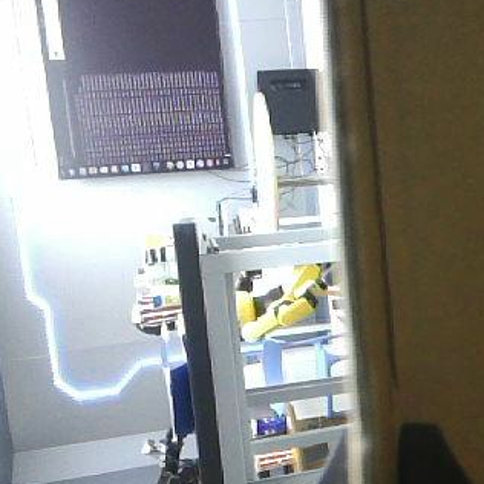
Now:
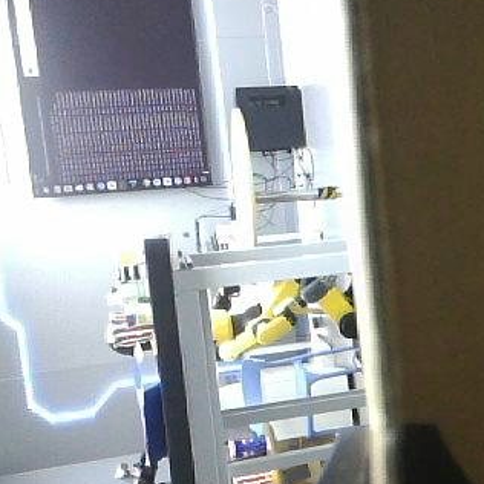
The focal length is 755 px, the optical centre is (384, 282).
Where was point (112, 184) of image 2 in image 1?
[136, 166]
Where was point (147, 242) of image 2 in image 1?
[176, 227]
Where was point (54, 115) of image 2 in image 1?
[79, 98]
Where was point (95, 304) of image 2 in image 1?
[121, 284]
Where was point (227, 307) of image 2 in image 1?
[249, 288]
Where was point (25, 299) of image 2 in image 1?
[51, 278]
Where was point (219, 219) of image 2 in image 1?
[241, 202]
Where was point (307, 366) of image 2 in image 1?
[326, 348]
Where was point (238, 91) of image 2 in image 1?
[259, 74]
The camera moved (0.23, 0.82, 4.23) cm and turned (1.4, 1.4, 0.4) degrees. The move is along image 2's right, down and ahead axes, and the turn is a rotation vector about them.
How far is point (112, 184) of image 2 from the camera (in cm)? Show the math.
In image 1: (136, 166)
Lens distortion: small
With the camera's turn undone = (136, 166) rotated by (-1.4, -1.4, -0.4) degrees = (116, 186)
Shift in x = 116 - 112 = 4 px, too small to triangulate
Depth by eye ~ 470.7 cm
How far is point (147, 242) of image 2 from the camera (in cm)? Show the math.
In image 1: (176, 227)
Lens distortion: small
With the camera's turn undone = (176, 227) rotated by (-1.4, -1.4, -0.4) degrees = (156, 247)
Shift in x = 156 - 147 = 9 px, too small to triangulate
Depth by eye ~ 161.6 cm
